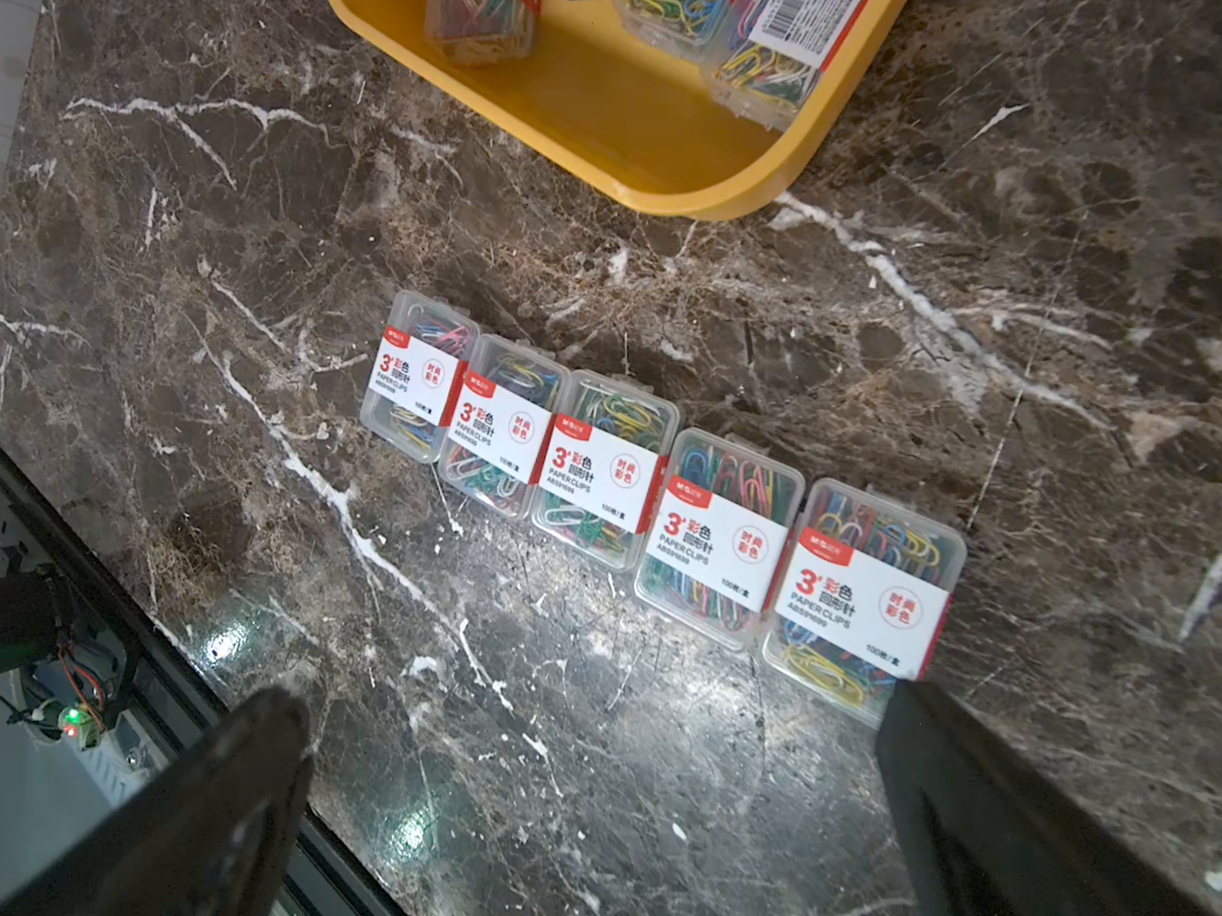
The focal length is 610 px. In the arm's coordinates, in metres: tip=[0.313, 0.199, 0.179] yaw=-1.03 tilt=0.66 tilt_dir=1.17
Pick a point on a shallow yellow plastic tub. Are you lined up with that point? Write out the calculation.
Shallow yellow plastic tub: pixel (606, 102)
Going straight down, the gripper lands at: (759, 536)
Offset right in the picture: about -0.068 m
Offset up in the picture: about 0.172 m
Picture right, in the arm's axes = (cos(yaw), sin(yaw)) = (cos(-1.03), sin(-1.03)) = (0.515, -0.857)
Picture up, in the arm's axes = (-sin(yaw), cos(yaw)) = (0.857, 0.515)
Move = offset right * picture right + offset up * picture up = -0.068 * (0.515, -0.857) + 0.172 * (0.857, 0.515) = (0.112, 0.147) m
Target = tip + move = (0.313, 0.199) + (0.112, 0.147) = (0.425, 0.346) m
Length of the move = sqrt(0.112^2 + 0.147^2) = 0.185 m
Lined up (within 0.02 m)? 0.185 >= 0.02, so no
